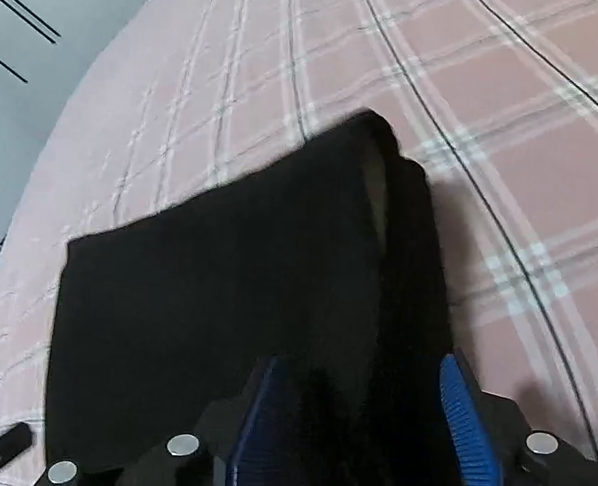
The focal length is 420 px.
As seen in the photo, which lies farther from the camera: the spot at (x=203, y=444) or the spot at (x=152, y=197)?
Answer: The spot at (x=152, y=197).
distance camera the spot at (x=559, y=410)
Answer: 5.1 inches.
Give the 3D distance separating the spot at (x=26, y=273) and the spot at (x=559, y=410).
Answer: 27.6 inches.
